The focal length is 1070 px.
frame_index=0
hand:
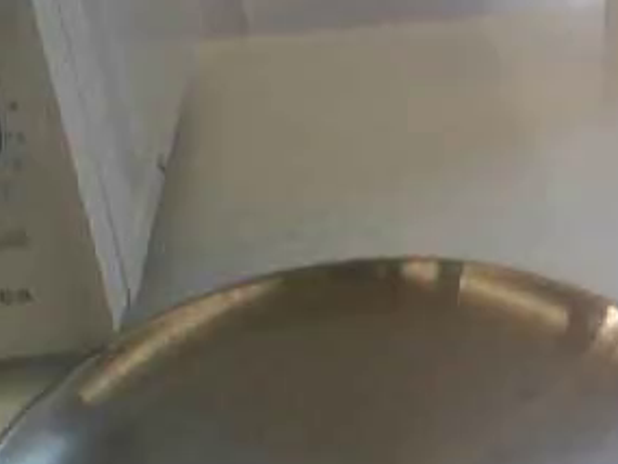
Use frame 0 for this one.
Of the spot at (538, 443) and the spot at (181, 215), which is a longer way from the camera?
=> spot at (181, 215)
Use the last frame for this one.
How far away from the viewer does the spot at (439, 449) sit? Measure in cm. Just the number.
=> 30.7
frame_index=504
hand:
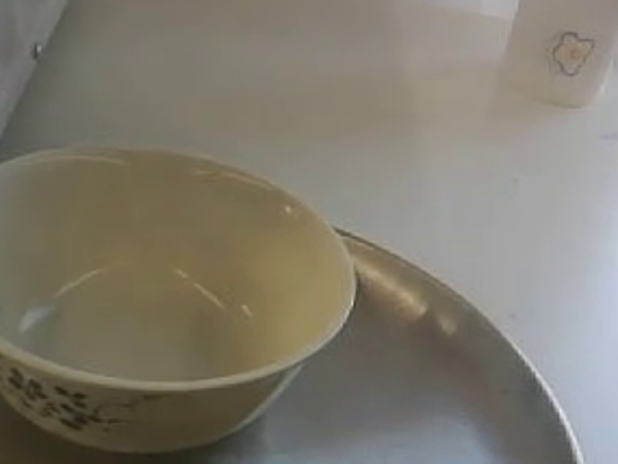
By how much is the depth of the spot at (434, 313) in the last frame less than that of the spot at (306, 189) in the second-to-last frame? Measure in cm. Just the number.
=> 11.8
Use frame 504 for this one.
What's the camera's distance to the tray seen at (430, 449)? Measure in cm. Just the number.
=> 31.1
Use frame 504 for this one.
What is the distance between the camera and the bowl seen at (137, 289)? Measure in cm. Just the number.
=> 34.2
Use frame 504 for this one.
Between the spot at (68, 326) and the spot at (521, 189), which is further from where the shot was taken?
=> spot at (521, 189)
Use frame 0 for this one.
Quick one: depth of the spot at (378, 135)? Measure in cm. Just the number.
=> 52.9
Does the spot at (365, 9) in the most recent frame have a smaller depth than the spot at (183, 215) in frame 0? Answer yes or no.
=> no
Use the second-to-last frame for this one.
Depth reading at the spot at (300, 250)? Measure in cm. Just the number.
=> 43.4
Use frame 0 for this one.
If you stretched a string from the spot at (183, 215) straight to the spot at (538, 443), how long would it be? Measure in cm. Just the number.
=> 21.2
